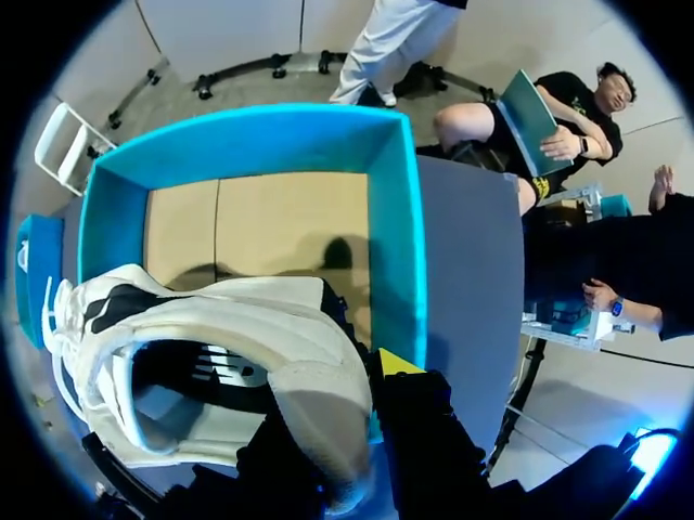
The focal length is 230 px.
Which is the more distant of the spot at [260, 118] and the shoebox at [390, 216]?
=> The shoebox at [390, 216]
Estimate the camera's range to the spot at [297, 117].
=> 6.4 inches
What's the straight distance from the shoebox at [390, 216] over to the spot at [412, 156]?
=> 2.6 inches
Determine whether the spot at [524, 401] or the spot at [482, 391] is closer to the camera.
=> The spot at [482, 391]
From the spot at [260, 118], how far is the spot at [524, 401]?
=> 85.7 inches
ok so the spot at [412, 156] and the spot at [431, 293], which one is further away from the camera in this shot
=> The spot at [431, 293]
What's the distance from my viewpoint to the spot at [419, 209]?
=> 6.8 inches
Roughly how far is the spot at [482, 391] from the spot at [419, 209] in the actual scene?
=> 15.3 inches
